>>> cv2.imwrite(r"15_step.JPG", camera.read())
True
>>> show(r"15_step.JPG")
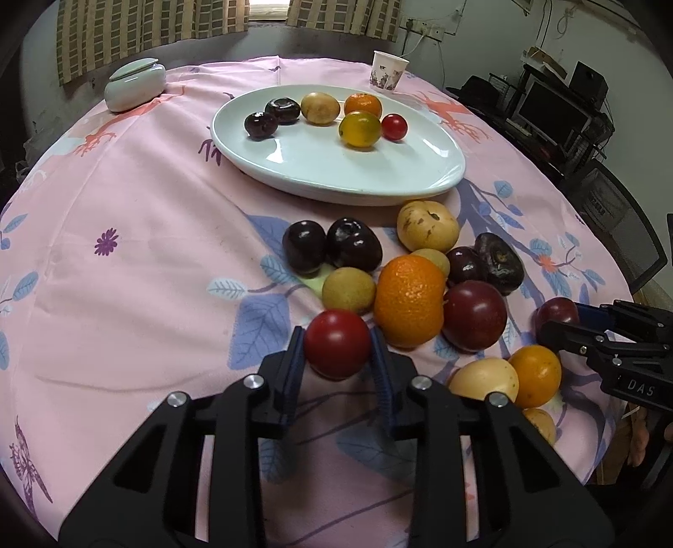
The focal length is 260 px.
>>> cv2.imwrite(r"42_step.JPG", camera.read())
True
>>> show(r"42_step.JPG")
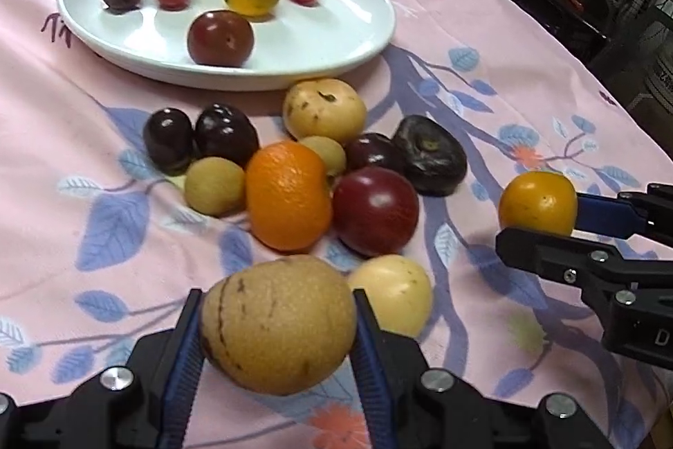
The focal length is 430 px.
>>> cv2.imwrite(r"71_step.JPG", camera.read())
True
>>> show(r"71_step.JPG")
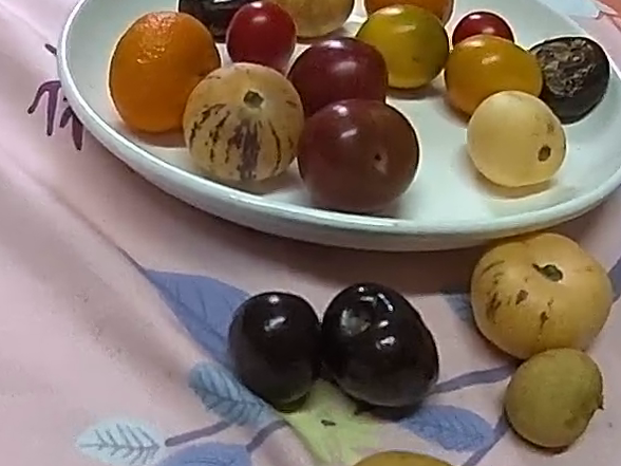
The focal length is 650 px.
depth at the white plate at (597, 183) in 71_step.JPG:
23.1 cm
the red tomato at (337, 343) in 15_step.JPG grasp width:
3.1 cm
